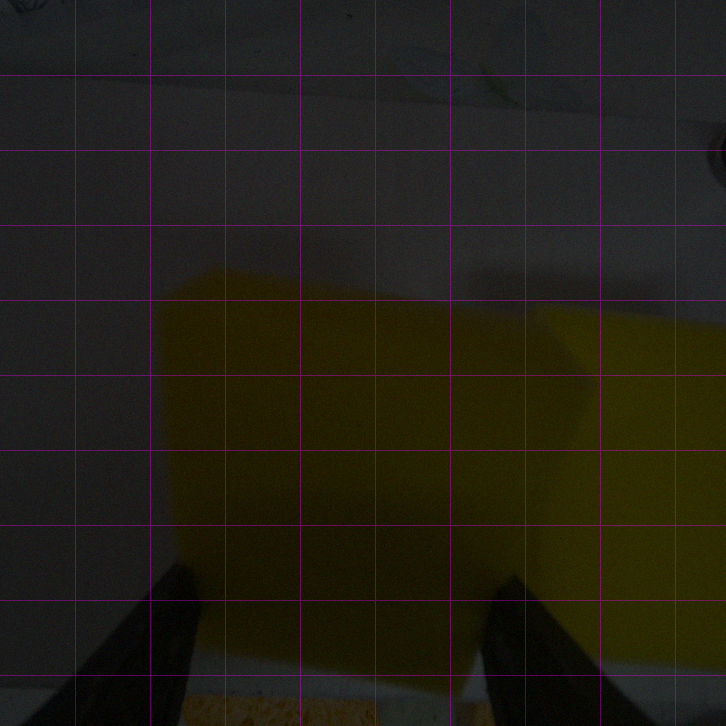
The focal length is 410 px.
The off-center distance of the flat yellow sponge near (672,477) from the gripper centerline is 3.5 inches to the right.
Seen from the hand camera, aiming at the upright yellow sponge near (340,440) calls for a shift up.
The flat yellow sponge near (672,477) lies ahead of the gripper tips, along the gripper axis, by 0.8 inches.
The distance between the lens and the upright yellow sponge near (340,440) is 2.7 inches.
